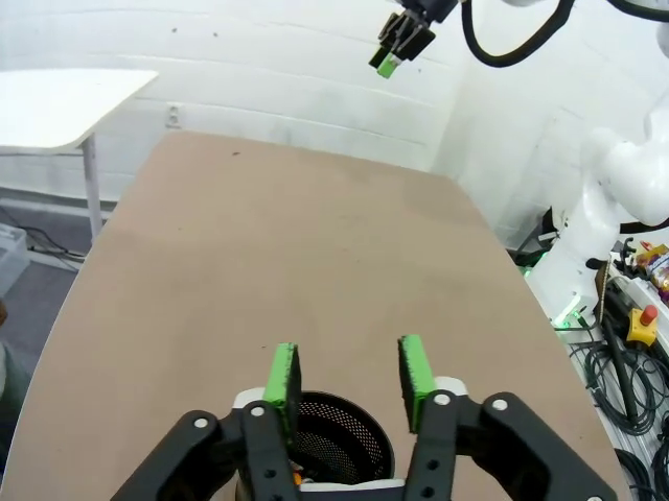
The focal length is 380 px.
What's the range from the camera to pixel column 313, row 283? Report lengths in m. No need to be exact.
approx. 0.42 m
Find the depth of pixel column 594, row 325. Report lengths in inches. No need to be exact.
approx. 28 in
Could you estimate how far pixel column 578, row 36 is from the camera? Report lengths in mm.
approx. 1346 mm
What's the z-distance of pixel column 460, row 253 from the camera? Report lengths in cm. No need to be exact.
approx. 55 cm
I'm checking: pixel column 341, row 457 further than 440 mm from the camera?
nope
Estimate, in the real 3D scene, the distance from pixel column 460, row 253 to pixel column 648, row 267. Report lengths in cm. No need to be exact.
approx. 73 cm
